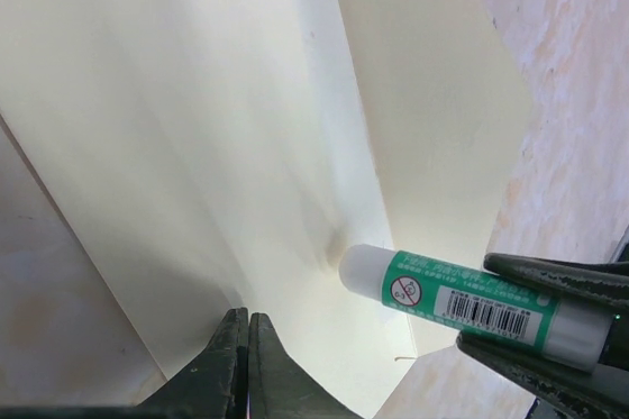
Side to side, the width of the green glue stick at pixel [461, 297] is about 1.8 cm.
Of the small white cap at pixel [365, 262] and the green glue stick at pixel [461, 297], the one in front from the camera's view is the green glue stick.
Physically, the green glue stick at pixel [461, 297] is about 7.7 cm in length.
